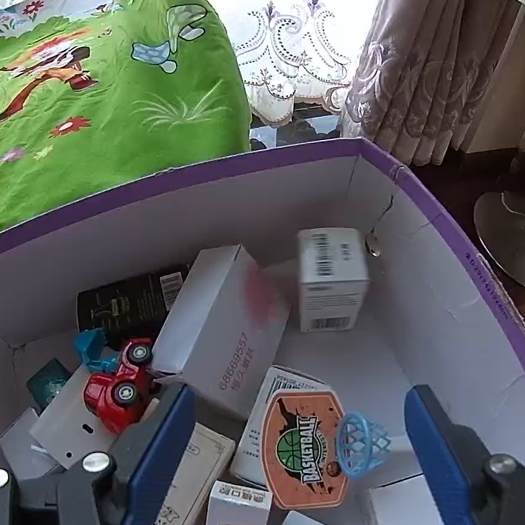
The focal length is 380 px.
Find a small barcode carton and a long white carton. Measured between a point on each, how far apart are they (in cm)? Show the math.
Small barcode carton: pixel (332, 282), depth ≈ 21.3 cm
Long white carton: pixel (228, 331), depth ≈ 20.8 cm
Gap across the image ≈ 6.5 cm
Depth gap = 21.3 − 20.8 = 0.5 cm
Straight-line distance = √(gap across the image² + depth gap²) = √(6.5² + 0.5²) = 6.5 cm
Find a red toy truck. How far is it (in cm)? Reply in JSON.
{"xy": [118, 391], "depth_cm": 17.1}
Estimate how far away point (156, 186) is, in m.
0.191
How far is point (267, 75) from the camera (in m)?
0.844
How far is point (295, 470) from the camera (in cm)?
18.4
